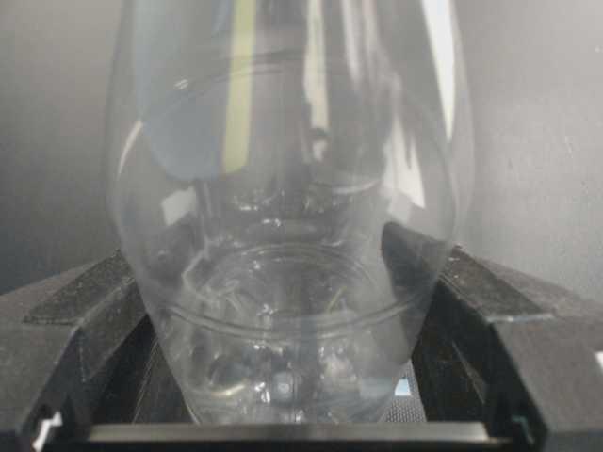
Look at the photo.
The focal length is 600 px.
The camera sees the point at (519,232) at a depth of 7.2 inches.
The distance between the camera and the point at (583,233) comes out to 7.1 inches.
In this image, the depth of the point at (567,200) is roughly 7.4 inches.
The image puts the point at (510,146) at a depth of 7.8 inches.
Taking depth into account, the point at (549,181) and the point at (562,132) are 0.8 inches apart.
From the viewpoint of this photo, the point at (549,181) is 7.5 inches away.
Relative to the camera, the point at (567,207) sits at a depth of 7.3 inches.
